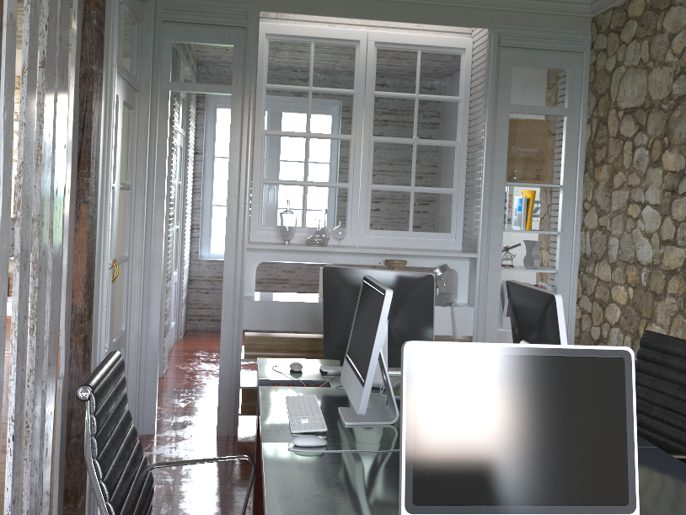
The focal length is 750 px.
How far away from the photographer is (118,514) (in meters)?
1.81

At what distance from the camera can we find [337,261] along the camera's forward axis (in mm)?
4938

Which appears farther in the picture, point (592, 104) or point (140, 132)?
point (592, 104)

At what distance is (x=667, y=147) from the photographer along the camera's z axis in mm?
3907

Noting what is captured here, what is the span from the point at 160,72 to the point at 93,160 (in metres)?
1.68

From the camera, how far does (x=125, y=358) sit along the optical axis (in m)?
4.44

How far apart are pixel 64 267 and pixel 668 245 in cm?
295

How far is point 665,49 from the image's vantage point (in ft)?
13.0

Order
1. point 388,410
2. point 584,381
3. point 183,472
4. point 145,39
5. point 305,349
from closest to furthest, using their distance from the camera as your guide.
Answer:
point 584,381, point 388,410, point 183,472, point 145,39, point 305,349

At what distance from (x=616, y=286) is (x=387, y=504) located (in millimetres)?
2955

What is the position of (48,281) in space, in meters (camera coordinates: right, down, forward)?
(-1.04, 0.08, 2.62)

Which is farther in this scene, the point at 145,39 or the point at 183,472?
the point at 145,39

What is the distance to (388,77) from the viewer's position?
5.05m

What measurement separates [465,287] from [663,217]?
4.80ft

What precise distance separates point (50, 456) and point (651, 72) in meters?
3.53

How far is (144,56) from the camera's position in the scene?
4.36m

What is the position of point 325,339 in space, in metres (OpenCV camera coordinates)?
(-0.08, 0.35, 3.27)

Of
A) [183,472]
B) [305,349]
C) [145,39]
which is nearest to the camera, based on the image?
[183,472]

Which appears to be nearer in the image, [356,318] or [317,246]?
[356,318]

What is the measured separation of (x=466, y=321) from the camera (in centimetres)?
488

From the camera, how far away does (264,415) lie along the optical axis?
103 inches

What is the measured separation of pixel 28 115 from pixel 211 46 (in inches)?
98.5

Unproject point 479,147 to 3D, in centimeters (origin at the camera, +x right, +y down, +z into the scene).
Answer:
(89, -72, 485)
